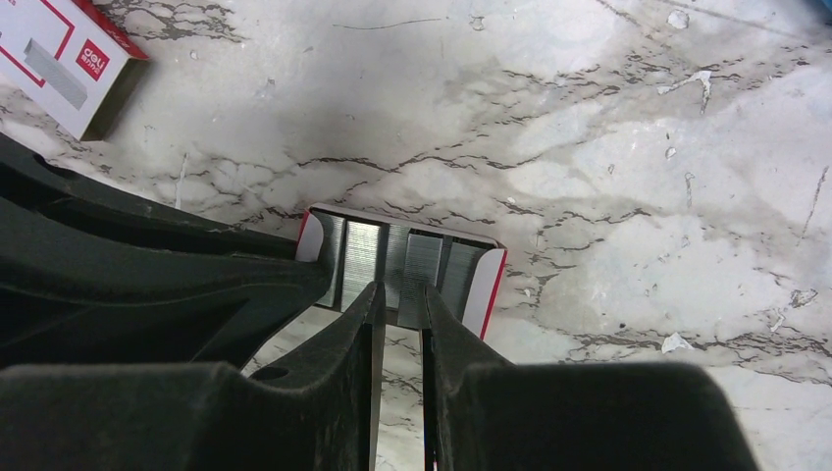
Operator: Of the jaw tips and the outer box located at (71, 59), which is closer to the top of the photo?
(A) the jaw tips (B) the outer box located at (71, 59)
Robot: B
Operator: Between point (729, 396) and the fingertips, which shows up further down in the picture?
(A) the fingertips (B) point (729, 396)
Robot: B
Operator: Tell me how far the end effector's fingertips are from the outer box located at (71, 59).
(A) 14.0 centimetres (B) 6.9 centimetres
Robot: A
